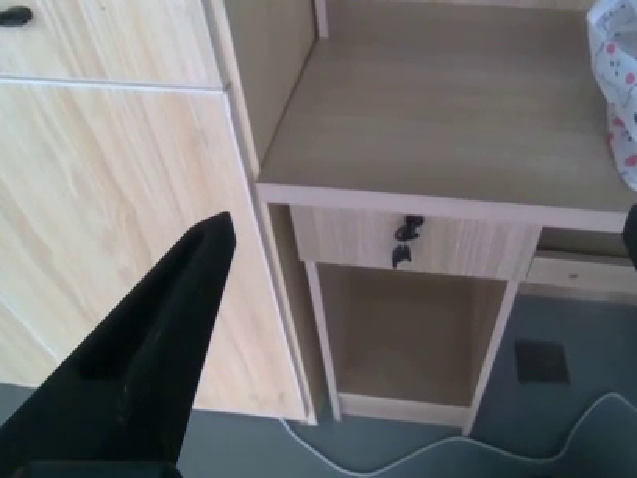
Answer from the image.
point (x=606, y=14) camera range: 56.6 centimetres
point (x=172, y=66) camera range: 48.5 centimetres
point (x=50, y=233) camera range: 69.2 centimetres
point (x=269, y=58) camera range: 57.8 centimetres
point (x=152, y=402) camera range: 9.2 centimetres
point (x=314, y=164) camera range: 58.3 centimetres
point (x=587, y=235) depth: 57.9 centimetres
